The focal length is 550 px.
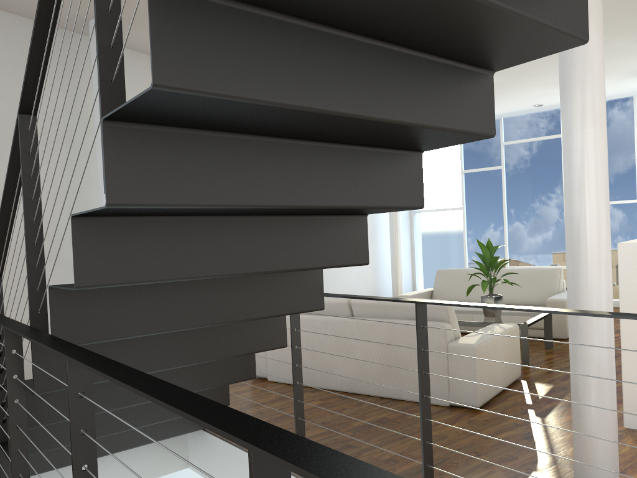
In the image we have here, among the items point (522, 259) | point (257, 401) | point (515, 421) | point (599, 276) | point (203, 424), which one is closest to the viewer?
point (203, 424)

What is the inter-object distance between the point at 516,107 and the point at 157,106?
6351mm

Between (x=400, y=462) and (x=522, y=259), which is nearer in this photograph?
(x=400, y=462)

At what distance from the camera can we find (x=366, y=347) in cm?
321

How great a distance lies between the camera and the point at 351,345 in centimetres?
327

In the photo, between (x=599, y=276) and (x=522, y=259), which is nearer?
(x=599, y=276)

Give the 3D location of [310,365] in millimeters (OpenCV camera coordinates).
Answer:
(-49, 703, 3456)

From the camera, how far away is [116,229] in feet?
4.27

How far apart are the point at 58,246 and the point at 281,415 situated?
6.15 feet

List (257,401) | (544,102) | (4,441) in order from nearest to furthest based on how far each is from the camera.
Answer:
(4,441), (257,401), (544,102)

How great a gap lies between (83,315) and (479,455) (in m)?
1.66

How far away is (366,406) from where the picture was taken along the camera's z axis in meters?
3.03

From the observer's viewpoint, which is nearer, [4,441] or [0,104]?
[4,441]

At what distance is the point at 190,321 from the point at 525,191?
20.3 ft

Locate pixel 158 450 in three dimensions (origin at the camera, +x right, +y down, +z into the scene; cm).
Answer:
(-84, 103, 288)

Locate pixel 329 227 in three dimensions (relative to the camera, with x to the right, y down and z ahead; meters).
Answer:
(0.03, -0.08, 1.71)

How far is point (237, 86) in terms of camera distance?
0.95 m

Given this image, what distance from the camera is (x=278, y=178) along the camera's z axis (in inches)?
51.1

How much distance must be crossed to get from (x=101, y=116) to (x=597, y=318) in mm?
1712

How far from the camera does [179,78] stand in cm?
88

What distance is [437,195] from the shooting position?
25.2 ft

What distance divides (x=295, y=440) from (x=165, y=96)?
611mm

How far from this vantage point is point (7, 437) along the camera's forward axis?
223 cm
